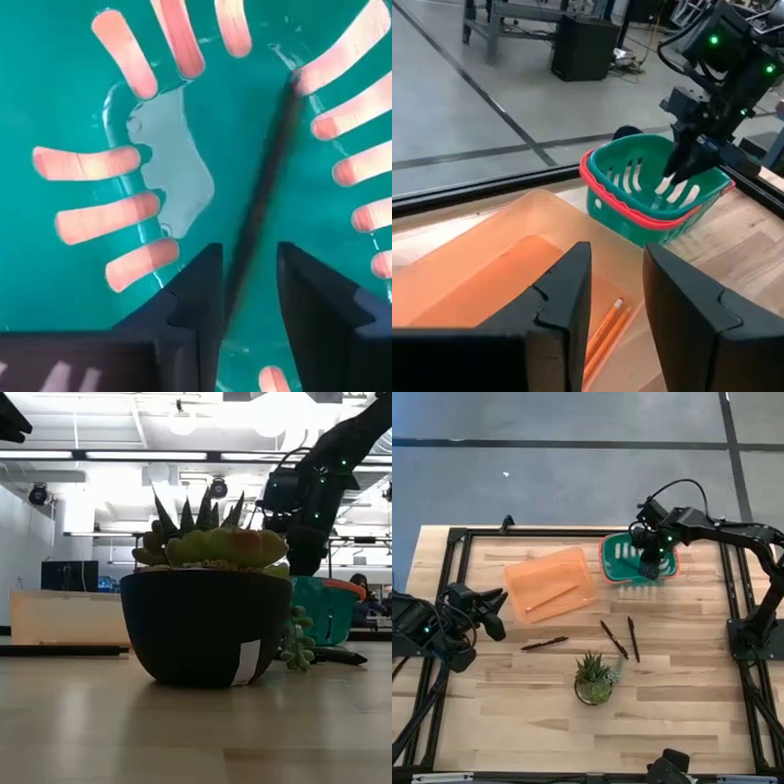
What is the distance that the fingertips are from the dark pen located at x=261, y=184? 83 mm in a straight line.
